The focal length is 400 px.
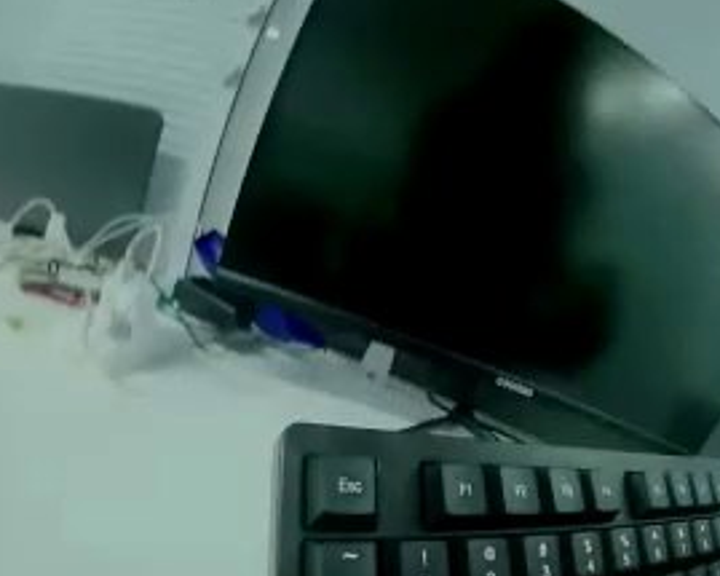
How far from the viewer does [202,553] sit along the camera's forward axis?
0.677 feet

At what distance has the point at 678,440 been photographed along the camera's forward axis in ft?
1.276

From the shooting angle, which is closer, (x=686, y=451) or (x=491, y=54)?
(x=491, y=54)

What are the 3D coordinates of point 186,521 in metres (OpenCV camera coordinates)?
(-0.119, 0.145, 0.227)

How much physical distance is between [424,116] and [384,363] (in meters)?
0.318

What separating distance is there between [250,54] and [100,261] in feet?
1.187

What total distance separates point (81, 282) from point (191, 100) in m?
0.316

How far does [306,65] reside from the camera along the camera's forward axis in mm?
339

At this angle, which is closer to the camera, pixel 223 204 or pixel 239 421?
pixel 239 421

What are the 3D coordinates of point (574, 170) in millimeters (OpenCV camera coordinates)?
(189, -116, 349)

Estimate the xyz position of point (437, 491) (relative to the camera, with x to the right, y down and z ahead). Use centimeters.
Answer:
(2.0, 5.2, 9.3)

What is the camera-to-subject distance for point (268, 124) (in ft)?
1.137

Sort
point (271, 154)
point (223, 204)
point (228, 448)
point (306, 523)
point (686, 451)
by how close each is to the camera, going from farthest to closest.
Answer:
point (223, 204) → point (686, 451) → point (271, 154) → point (228, 448) → point (306, 523)

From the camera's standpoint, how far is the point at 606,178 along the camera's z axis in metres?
0.350

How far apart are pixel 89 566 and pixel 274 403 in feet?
0.810

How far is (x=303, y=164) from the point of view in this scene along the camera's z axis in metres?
0.351

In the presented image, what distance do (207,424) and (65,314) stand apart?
245 mm

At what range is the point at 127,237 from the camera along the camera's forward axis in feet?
1.972

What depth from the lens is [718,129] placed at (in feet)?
1.118

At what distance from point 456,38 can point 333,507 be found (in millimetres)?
374

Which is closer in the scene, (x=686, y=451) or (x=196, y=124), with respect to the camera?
(x=686, y=451)

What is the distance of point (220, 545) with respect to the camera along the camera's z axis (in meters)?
0.216

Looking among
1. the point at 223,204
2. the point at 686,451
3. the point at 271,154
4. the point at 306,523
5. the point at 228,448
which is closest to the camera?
the point at 306,523
